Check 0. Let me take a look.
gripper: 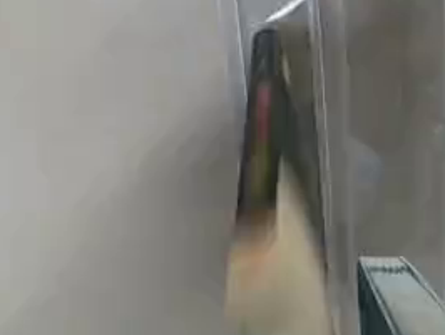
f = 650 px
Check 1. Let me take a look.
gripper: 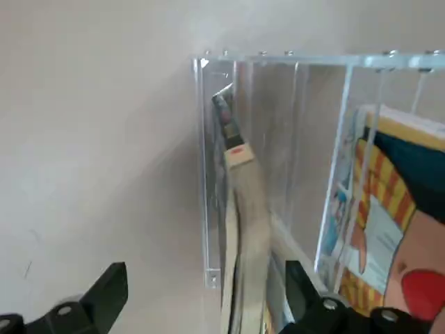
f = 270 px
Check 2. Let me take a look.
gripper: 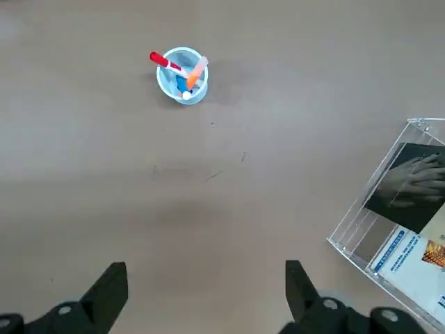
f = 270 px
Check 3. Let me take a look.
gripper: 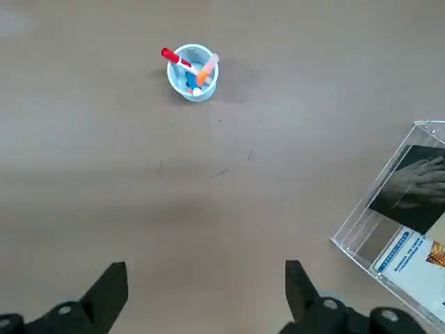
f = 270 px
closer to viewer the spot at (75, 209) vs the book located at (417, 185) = book located at (417, 185)
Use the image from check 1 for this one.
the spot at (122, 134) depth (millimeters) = 336
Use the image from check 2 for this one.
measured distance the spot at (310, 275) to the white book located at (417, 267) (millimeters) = 221
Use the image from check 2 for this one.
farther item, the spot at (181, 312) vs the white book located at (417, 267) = spot at (181, 312)
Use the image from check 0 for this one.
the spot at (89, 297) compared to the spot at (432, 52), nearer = spot at (432, 52)
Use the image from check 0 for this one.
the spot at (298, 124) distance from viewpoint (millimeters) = 333
